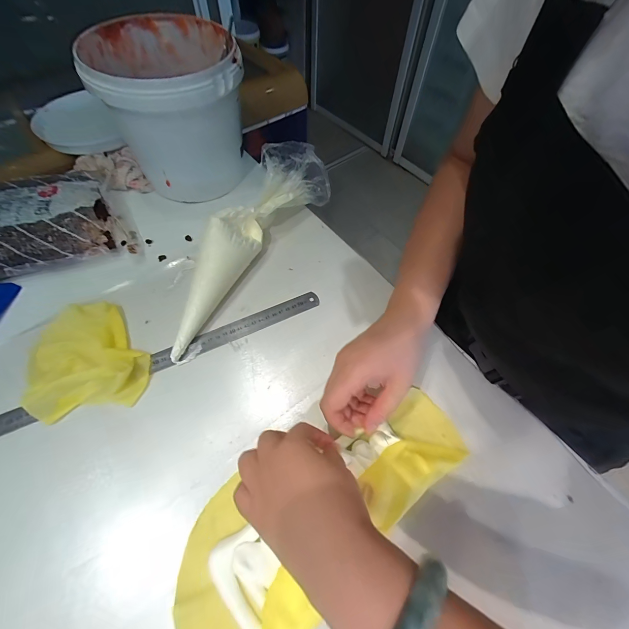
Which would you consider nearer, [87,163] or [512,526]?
[512,526]

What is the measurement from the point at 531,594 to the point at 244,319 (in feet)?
1.35

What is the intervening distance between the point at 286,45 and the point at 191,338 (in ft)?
7.85

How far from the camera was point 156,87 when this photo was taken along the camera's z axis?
36.1 centimetres

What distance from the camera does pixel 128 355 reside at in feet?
1.22

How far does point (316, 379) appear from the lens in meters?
0.38

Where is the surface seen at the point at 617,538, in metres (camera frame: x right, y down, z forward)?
(0.302, 0.223, 0.303)

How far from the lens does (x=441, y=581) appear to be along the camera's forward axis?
0.16m

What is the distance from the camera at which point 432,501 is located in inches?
12.17

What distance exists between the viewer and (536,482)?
33.1 centimetres

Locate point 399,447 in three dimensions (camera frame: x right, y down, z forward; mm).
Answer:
(90, 141, 323)

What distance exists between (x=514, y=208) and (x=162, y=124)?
429mm

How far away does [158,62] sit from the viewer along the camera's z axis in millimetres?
471

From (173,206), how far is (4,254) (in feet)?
0.76

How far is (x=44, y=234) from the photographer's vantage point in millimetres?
415

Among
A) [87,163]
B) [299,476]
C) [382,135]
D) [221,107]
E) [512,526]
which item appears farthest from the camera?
[382,135]

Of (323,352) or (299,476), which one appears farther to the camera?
(323,352)

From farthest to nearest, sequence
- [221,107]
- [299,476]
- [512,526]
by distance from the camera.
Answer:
[221,107]
[512,526]
[299,476]

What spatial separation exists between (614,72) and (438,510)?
354 millimetres

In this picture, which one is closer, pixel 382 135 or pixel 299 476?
pixel 299 476

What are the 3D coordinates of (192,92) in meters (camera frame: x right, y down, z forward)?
(-0.151, -0.276, 0.377)

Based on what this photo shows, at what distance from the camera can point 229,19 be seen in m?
1.56

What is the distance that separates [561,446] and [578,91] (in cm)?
35.2
